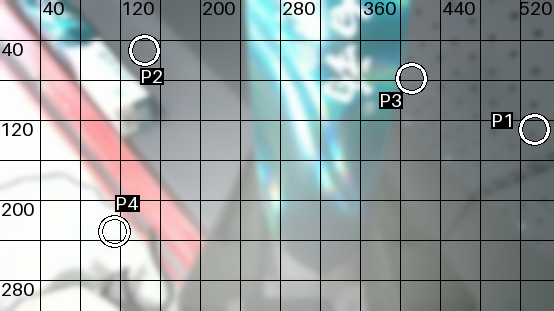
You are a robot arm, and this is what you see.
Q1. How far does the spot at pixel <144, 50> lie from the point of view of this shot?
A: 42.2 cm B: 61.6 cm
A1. A

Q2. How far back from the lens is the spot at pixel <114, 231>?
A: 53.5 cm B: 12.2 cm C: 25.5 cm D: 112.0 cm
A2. D

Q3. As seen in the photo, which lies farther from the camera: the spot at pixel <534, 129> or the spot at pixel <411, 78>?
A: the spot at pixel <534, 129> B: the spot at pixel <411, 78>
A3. B

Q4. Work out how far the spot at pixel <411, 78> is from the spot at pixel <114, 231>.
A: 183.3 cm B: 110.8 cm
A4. B

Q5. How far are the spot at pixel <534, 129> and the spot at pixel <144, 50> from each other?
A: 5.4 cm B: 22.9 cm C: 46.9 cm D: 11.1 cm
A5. C

